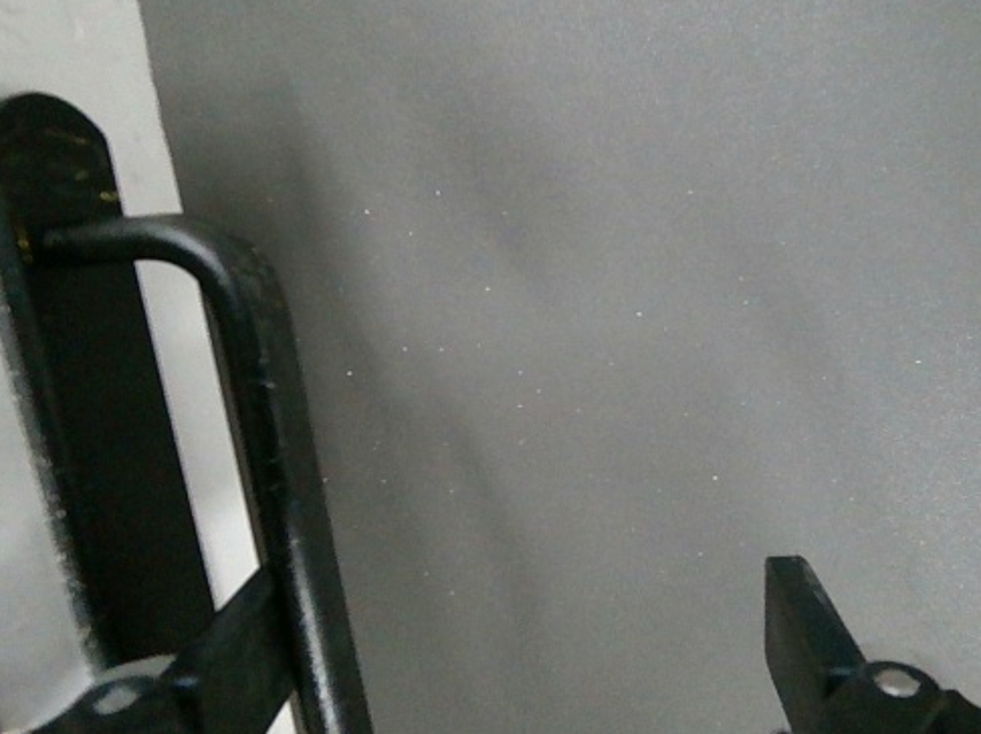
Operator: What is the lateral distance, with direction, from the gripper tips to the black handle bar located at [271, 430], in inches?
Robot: 1.6 left
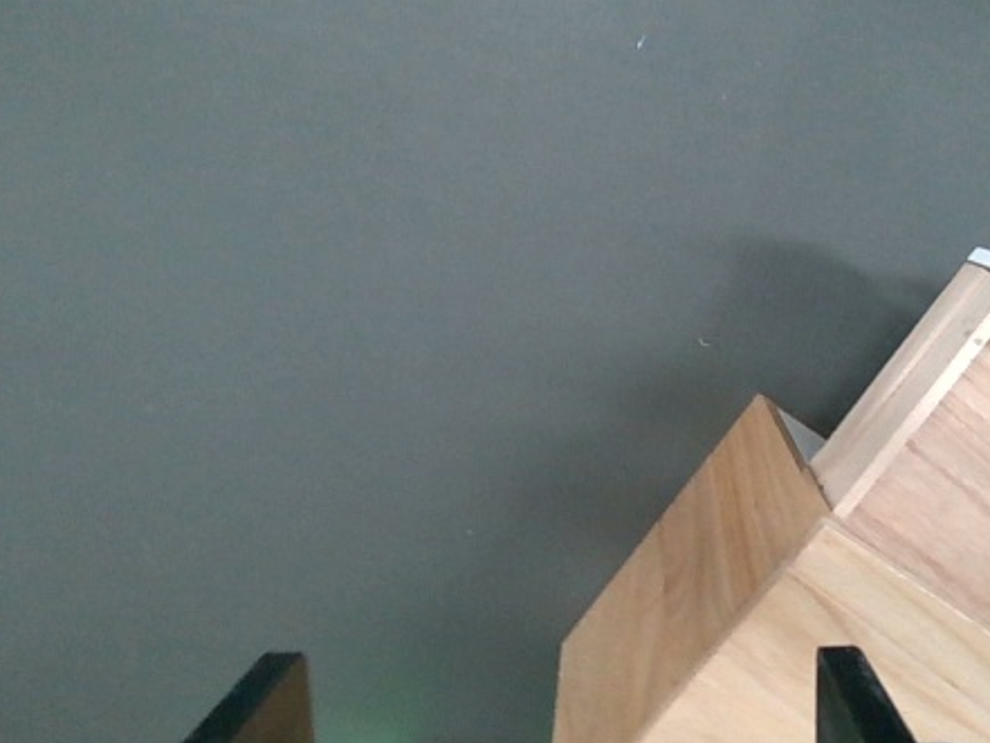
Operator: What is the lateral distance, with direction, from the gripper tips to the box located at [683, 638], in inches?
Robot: 1.8 right
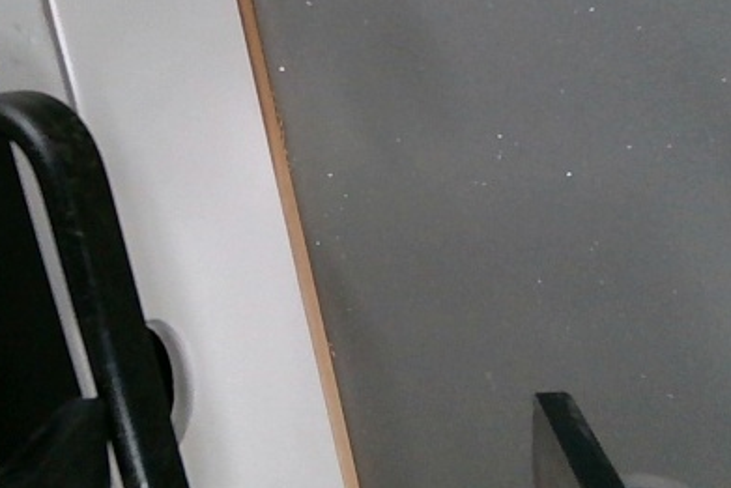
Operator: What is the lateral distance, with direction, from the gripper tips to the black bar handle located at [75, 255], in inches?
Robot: 1.8 left
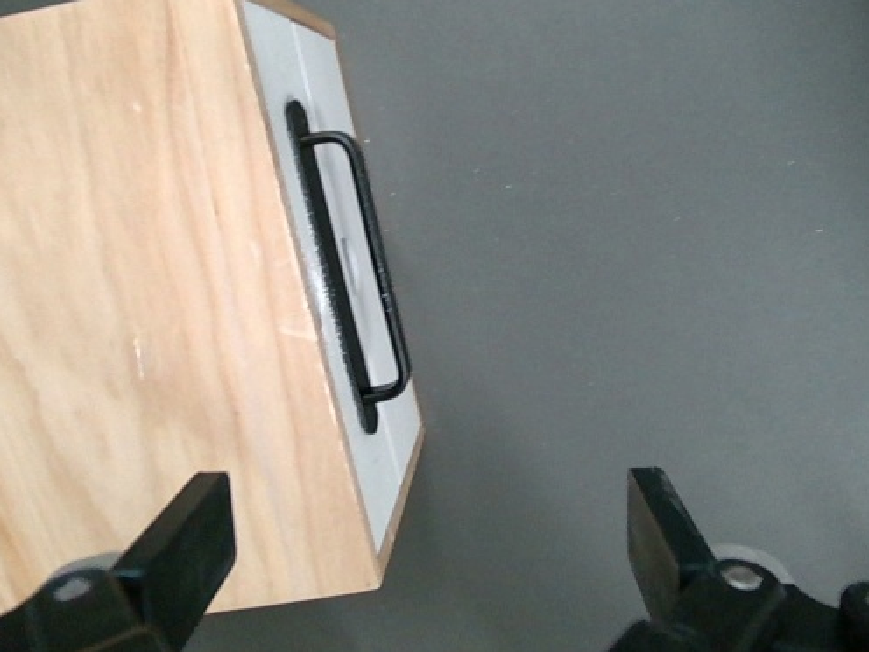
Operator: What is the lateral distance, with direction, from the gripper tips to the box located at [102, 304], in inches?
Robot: 7.5 left
